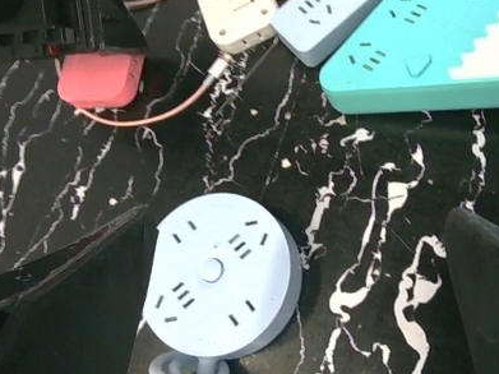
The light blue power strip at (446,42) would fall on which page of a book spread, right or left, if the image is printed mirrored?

left

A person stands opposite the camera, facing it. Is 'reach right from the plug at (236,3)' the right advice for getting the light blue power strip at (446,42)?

no

